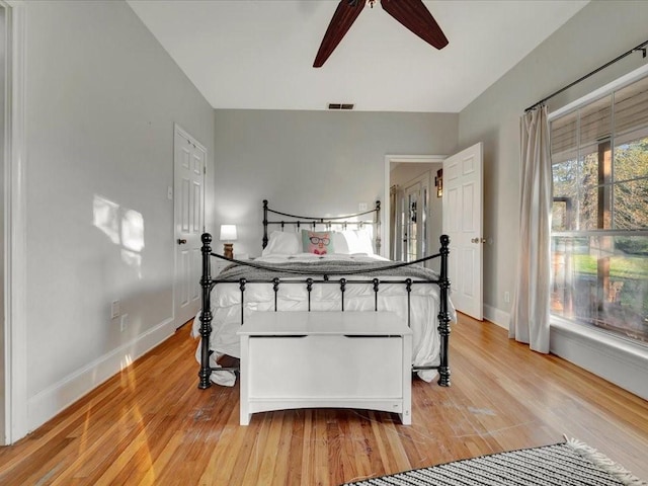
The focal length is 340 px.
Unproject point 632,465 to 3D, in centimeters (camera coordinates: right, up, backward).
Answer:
(126, -91, -137)

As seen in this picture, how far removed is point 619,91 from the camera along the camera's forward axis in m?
2.25

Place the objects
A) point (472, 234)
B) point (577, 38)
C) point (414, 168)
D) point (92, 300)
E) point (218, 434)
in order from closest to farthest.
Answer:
point (218, 434) → point (92, 300) → point (577, 38) → point (472, 234) → point (414, 168)

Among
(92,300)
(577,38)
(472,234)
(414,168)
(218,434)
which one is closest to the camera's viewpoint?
(218,434)

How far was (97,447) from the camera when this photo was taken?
146 centimetres

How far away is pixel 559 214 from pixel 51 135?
357cm

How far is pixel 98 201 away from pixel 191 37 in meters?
1.70

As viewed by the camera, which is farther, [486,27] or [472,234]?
[472,234]

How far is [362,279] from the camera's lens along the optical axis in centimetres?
212

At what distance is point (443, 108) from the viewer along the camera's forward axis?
4.41 m

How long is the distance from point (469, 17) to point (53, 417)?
3697mm

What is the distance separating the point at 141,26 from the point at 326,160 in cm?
241

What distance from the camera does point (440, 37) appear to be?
2189 mm

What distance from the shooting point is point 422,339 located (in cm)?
214

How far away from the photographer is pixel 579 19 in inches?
99.2

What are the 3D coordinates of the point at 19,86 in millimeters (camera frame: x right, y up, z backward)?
(-1379, 709, -1520)

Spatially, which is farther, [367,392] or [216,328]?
[216,328]

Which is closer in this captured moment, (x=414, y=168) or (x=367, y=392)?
(x=367, y=392)

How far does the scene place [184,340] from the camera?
3.02 meters

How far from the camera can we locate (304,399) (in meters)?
1.63

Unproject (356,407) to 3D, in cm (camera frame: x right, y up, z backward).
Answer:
(16, -79, -162)

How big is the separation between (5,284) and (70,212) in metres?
0.51

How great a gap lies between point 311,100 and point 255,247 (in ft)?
6.50
